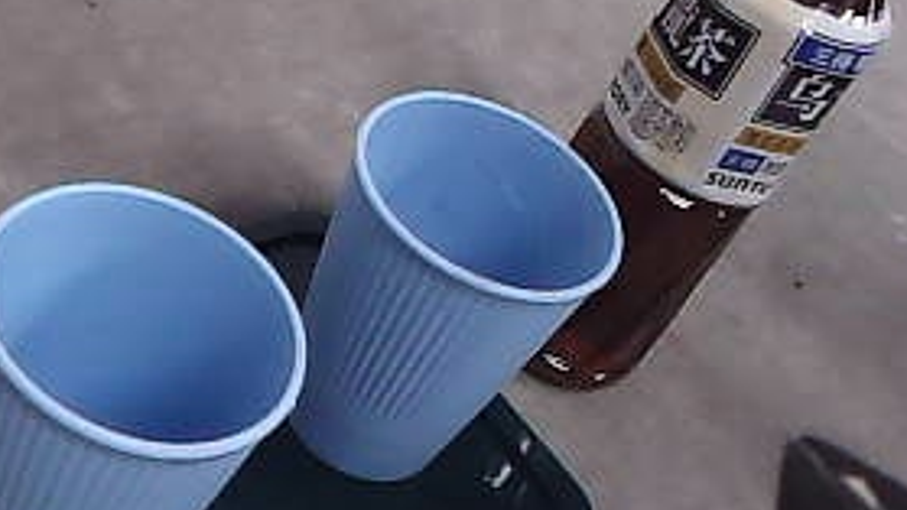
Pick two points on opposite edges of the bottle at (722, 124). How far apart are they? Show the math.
Physical size ≈ 5.9 cm
Edges: (633, 55), (782, 170)
Size in pixels = √((782 − 633)² + (170 − 55)²) = 188 px
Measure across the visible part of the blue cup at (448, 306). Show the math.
Physical size ≈ 7.2 cm
Edges: (342, 203), (514, 370)
Size in pixels = √((514 − 342)² + (370 − 203)²) = 240 px
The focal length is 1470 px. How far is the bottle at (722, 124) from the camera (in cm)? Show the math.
Depth = focal length × physical size ÷ size in pixels = 1470 × 5.9 ÷ 188 = 46.1 cm
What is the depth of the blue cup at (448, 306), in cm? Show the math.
Depth = focal length × physical size ÷ size in pixels = 1470 × 7.2 ÷ 240 = 44.1 cm
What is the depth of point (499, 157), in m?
0.464
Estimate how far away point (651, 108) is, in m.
0.476
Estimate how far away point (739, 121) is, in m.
0.456
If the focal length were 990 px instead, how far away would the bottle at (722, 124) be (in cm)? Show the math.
Depth = focal length × physical size ÷ size in pixels = 990 × 5.9 ÷ 188 = 31.1 cm
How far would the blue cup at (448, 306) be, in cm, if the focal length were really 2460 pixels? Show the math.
Depth = focal length × physical size ÷ size in pixels = 2460 × 7.2 ÷ 240 = 73.8 cm
